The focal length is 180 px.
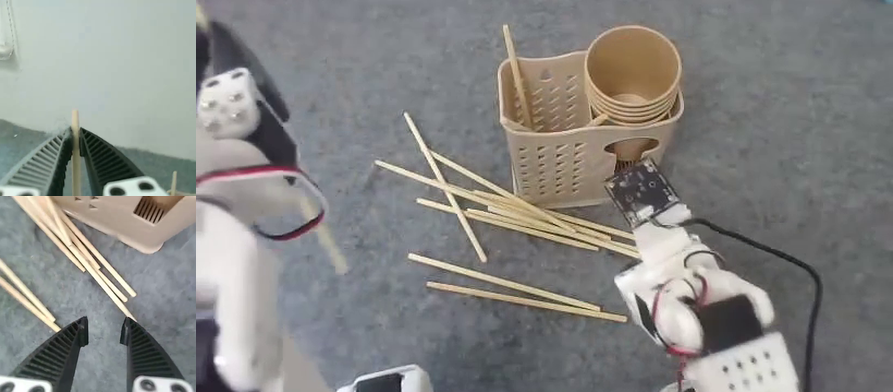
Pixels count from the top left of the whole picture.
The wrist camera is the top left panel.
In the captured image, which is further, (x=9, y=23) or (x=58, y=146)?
(x=9, y=23)

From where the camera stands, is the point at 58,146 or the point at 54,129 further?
the point at 54,129

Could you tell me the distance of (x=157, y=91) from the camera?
20.69 inches

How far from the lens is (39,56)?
22.25 inches

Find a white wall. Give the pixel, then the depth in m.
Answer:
(124, 61), 0.507 m

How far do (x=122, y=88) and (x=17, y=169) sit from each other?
483 millimetres

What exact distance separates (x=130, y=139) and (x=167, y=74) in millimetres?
256

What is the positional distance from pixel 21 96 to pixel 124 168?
649mm

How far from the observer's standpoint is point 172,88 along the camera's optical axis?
51.2 centimetres

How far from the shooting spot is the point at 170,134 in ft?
1.914

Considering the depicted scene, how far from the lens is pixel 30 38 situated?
0.544 metres

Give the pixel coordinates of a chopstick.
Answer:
(76,164)

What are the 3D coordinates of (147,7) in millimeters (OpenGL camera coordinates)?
(113, 208, -431)

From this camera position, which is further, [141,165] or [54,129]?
[54,129]

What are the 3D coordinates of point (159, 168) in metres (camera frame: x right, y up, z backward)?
(0.164, -0.189, -0.499)

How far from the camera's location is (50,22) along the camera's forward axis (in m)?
0.506

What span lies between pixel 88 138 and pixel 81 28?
43.7 centimetres

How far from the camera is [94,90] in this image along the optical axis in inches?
22.69

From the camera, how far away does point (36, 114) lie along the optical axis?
690 mm
